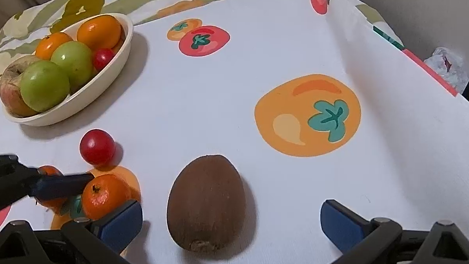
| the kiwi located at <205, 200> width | 4.7 cm. |
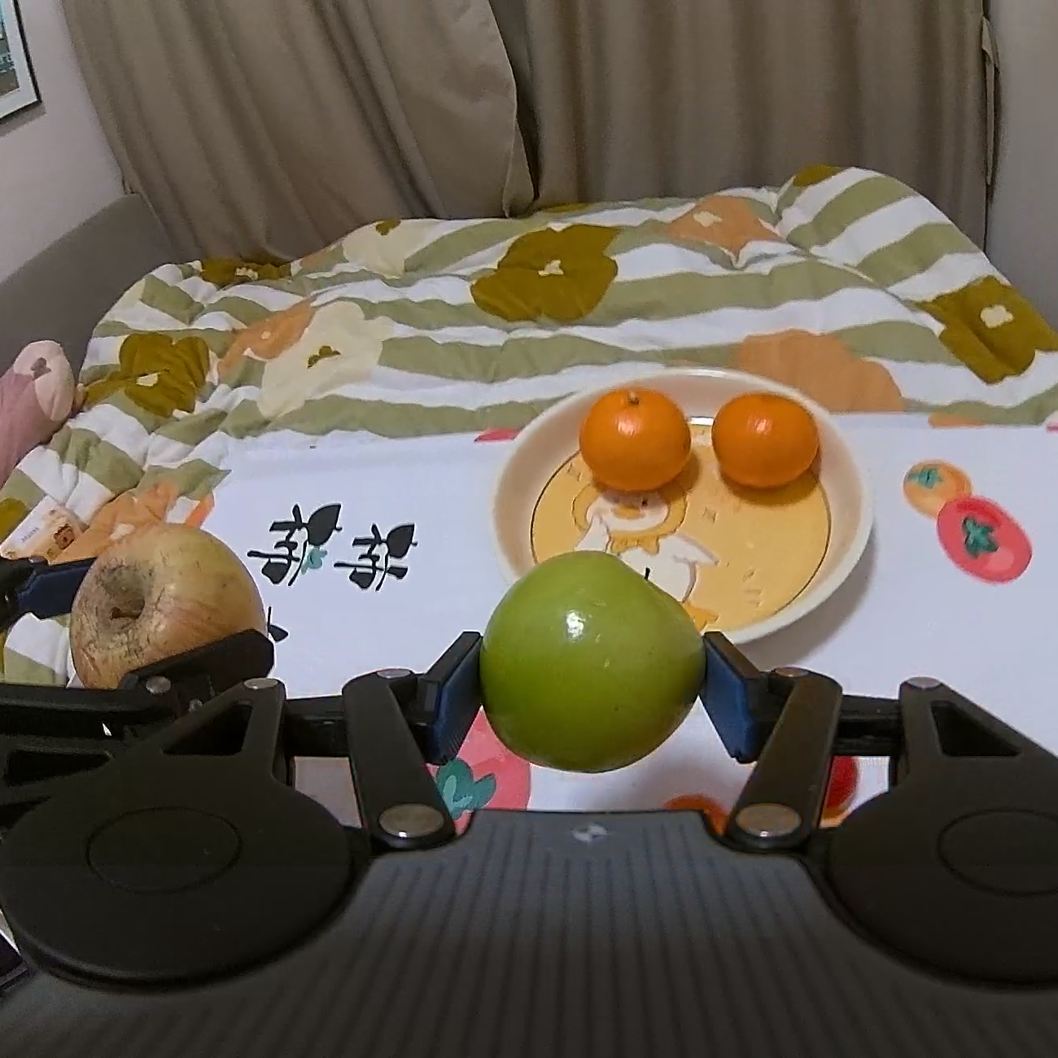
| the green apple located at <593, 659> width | 4.5 cm. |
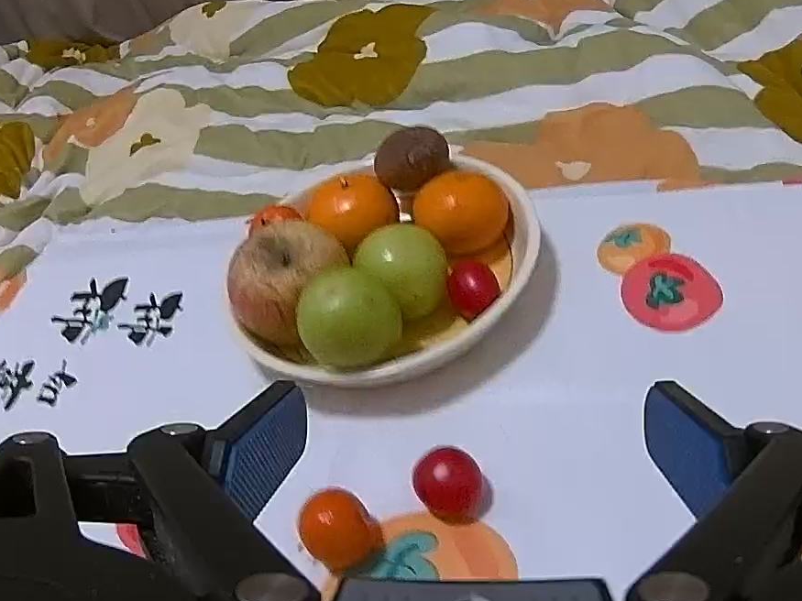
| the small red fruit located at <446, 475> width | 3.3 cm. |
